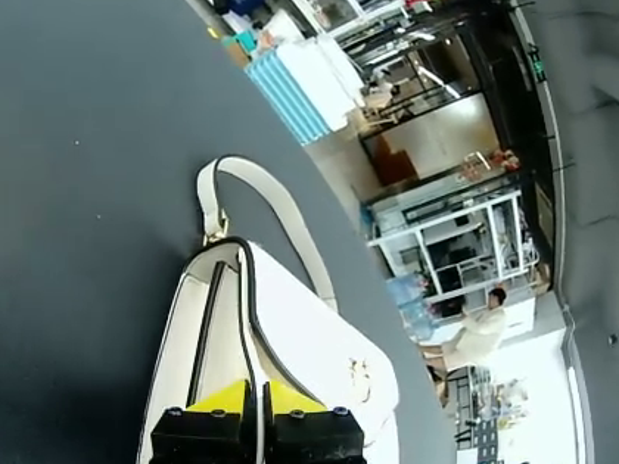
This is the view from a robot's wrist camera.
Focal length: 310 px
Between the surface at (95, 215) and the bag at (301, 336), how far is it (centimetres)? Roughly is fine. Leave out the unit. 12
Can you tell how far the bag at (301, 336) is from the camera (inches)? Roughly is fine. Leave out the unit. 5
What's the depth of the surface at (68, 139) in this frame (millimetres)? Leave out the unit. 122
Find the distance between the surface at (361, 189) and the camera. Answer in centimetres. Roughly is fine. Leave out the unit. 405
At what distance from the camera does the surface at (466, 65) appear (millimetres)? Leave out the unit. 4656
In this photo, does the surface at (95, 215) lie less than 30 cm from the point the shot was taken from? yes
